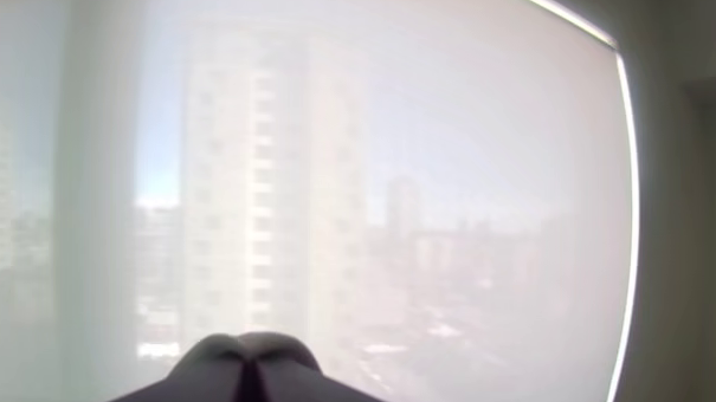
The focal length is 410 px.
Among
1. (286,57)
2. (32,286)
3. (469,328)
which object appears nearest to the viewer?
(32,286)

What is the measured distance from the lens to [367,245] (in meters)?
0.69

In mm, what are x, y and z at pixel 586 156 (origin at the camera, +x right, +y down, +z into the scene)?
(591, -127, 921)

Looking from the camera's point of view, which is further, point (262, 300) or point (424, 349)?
point (424, 349)

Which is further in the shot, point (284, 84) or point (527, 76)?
point (527, 76)

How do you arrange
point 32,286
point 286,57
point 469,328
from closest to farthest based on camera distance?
point 32,286 → point 286,57 → point 469,328

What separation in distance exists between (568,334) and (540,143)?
17.80 inches

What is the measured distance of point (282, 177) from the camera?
64.0 centimetres

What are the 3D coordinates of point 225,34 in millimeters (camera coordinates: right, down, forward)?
(-204, -284, 619)

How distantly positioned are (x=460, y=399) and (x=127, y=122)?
0.81 meters

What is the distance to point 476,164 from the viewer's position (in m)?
0.78

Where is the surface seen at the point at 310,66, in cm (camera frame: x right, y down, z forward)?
(-7.1, -22.9, 66.8)

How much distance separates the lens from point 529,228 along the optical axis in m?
0.83

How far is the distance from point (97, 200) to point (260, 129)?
0.927 feet

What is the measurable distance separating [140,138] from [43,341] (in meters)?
0.37

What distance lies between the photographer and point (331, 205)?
0.67 metres

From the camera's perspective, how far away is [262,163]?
2.065 feet

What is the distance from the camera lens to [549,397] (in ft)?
2.83

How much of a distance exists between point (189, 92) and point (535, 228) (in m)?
0.73

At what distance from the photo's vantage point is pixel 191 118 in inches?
23.35

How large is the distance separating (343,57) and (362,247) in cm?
33.0

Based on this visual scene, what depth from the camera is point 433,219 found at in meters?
0.74

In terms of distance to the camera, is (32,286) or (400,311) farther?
(400,311)
